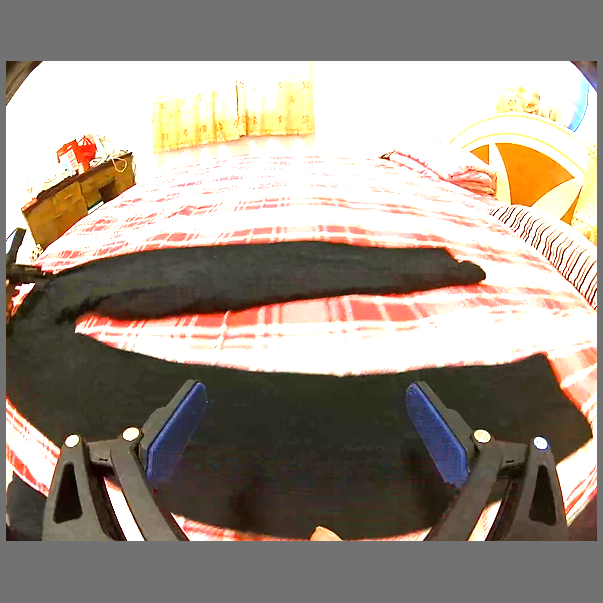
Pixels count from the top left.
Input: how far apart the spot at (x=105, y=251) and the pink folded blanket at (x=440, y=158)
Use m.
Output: 1.265 m
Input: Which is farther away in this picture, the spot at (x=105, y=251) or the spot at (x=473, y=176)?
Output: the spot at (x=473, y=176)
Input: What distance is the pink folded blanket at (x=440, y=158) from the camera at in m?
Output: 0.846 m
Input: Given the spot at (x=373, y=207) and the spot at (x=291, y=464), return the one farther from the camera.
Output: the spot at (x=373, y=207)
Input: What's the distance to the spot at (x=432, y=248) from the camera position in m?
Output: 0.359 m
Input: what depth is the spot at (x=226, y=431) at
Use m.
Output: 0.144 m
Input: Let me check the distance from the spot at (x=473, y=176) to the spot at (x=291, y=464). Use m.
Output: 1.256 m
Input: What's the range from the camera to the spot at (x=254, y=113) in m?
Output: 1.578 m
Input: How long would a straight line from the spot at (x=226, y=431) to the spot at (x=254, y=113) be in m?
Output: 2.231 m
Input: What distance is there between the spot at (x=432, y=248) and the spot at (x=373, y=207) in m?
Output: 0.193 m
